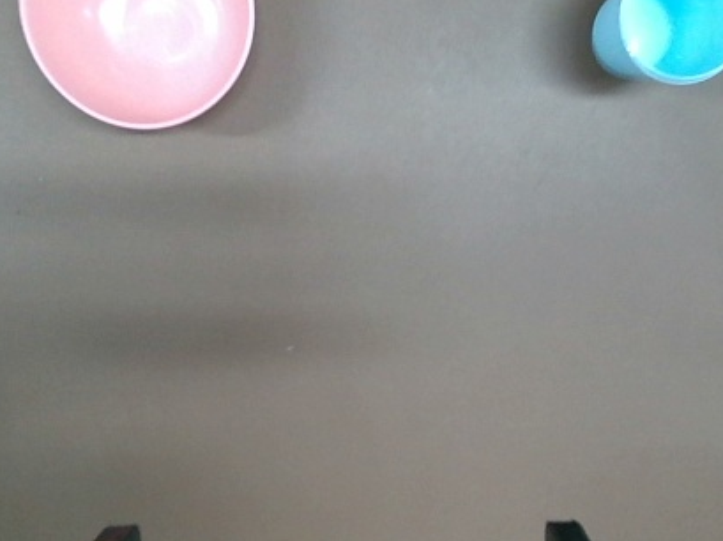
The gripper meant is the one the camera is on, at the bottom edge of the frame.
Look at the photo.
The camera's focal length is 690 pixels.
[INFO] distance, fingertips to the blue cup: 16.2 in.
